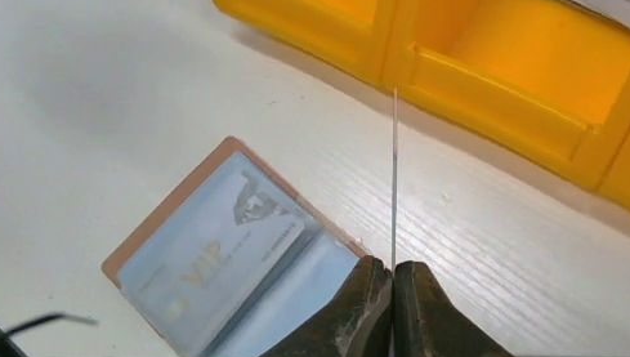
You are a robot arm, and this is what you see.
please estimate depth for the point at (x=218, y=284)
30.7cm.
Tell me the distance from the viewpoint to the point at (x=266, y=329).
29.0cm.
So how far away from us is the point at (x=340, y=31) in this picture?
29.4cm.
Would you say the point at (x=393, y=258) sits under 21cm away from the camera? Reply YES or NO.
NO.
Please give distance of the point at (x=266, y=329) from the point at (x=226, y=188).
8.4cm.
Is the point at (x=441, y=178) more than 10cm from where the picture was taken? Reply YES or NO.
YES.
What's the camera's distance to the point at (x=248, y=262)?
30.6cm.
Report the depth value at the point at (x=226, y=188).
32.7cm.
